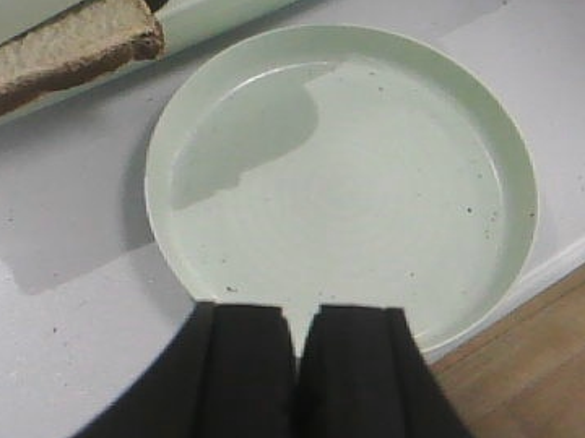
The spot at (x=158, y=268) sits 36.9 cm from the camera.
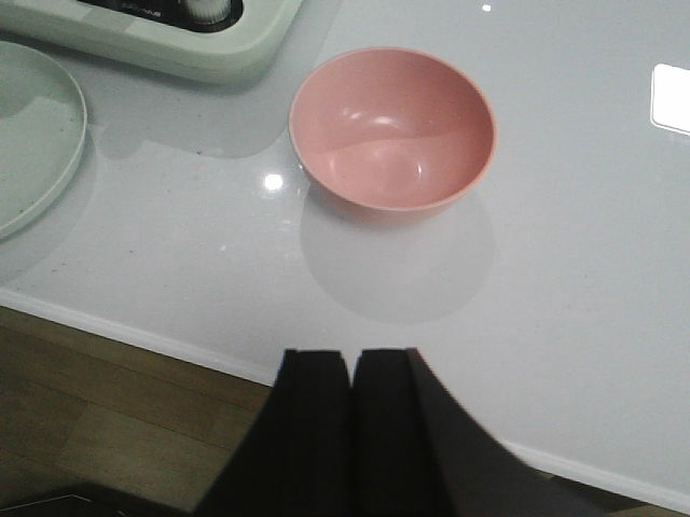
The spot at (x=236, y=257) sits 35.7 cm from the camera.
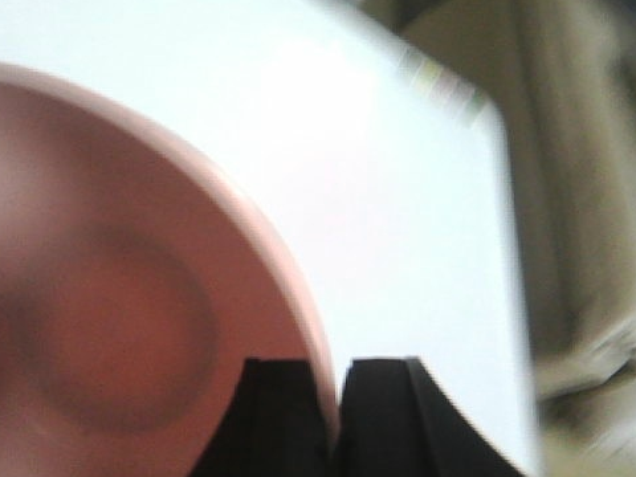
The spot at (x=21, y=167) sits 14.0 cm from the camera.
